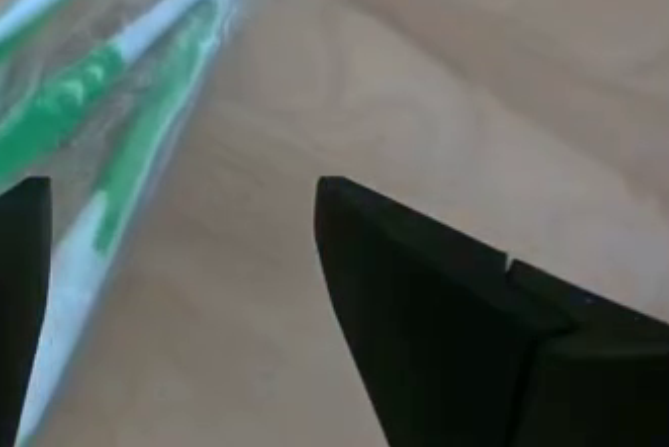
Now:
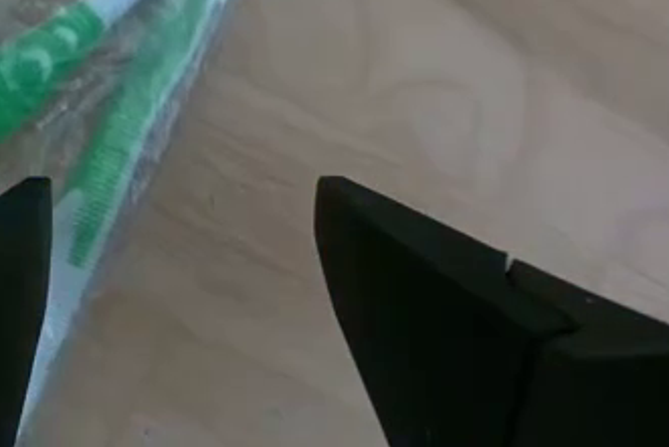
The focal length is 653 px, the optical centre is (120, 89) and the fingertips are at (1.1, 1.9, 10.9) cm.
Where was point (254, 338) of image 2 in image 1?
[252, 312]
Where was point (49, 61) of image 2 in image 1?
[82, 92]
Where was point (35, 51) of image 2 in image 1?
[72, 84]
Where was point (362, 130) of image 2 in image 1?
[335, 143]
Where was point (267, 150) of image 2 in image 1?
[255, 160]
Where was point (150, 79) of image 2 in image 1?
[160, 105]
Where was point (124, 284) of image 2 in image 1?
[142, 266]
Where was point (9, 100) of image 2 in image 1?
[51, 122]
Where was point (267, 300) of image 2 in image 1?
[265, 281]
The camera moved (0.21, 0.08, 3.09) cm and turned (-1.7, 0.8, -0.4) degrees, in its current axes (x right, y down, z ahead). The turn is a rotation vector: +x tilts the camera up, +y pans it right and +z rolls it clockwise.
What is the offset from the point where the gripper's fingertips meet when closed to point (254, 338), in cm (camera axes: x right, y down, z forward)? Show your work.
Match in image 1: (252, 312)
Lens distortion: small
Corrected for the turn = (252, 312) rotated by (1.7, -0.8, 0.4) degrees = (240, 291)
Parallax in y = 291 − 338 = -47 px
Pixels from centre = 291 − 89 = 202 px
Depth = (focal length × move down − pixels from centre × move ahead) ÷ parallax = (653 × 0.08 − 202 × 3.09) ÷ (-47) = (52.24 − 624.18) ÷ (-47) = -571.94 ÷ (-47) = 12.2 cm
Right of the camera = (x − centre x) × depth ÷ focal length = (254 − 120) × 12.2 ÷ 653 = 2.5 cm
Down from the camera = (y − centre y) × depth ÷ focal length = (338 − 89) × 12.2 ÷ 653 = 4.7 cm
Offset = (right, down, depth) − fingertips = (2.5, 4.7, 12.2) − (1.1, 1.9, 10.9) = (1.4, 2.8, 1.3) cm
Is that point where the fingertips would close? no
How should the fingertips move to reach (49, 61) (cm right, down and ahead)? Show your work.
Match in image 1: (82, 92)
Lens distortion: small
Corrected for the turn = (82, 92) rotated by (1.7, -0.8, 0.4) degrees = (73, 72)
Parallax in x = 73 − 49 = 24 px
Pixels from centre = 73 − 120 = -47 px
Depth = (focal length × move right − pixels from centre × move ahead) ÷ parallax = (653 × 0.21 − (-47) × 3.09) ÷ 24 = (137.13 − (-145.23)) ÷ 24 = 282.36 ÷ 24 = 11.8 cm
Right of the camera = (x − centre x) × depth ÷ focal length = (49 − 120) × 11.8 ÷ 653 = -1.3 cm
Down from the camera = (y − centre y) × depth ÷ focal length = (61 − 89) × 11.8 ÷ 653 = -0.5 cm
Offset = (right, down, depth) − fingertips = (-1.3, -0.5, 11.8) − (1.1, 1.9, 10.9) = (-2.4, -2.4, 0.9) cm
Is that point where the fingertips would close? no
